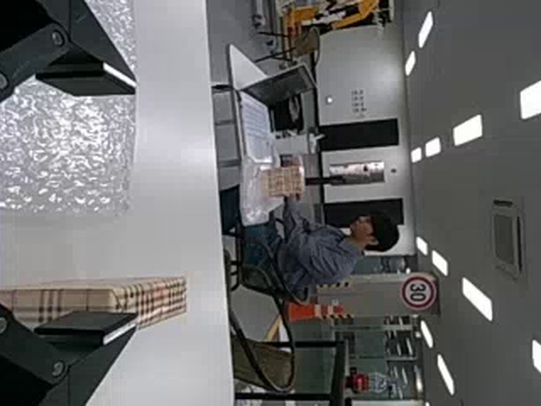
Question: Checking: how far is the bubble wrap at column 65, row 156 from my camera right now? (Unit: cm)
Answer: 31.0cm

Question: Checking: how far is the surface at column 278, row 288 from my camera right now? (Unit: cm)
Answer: 195.8cm

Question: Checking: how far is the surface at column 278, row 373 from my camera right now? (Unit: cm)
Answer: 159.4cm

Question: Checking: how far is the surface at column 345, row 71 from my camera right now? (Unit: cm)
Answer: 748.9cm

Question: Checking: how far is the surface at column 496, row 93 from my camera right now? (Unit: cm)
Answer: 392.8cm

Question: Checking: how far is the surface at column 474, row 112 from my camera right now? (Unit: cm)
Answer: 468.5cm

